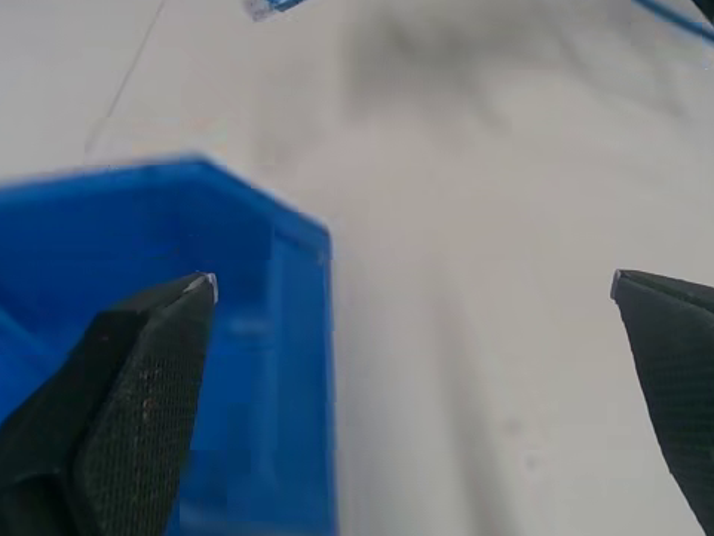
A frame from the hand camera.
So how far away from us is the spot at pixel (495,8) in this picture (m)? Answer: 0.408 m.
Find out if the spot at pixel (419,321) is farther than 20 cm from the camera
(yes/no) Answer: Yes
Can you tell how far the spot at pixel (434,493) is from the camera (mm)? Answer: Maybe 210 mm.
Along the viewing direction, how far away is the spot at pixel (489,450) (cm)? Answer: Looks like 21.6 cm.
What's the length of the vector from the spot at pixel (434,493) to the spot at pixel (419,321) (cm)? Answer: Looks like 7.2 cm.
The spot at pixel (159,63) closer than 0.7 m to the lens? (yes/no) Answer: Yes
